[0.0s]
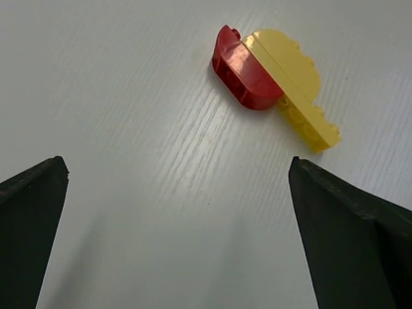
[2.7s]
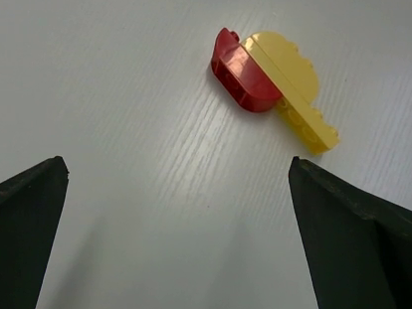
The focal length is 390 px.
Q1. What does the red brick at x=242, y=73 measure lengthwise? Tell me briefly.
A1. Roughly 6.0 cm.

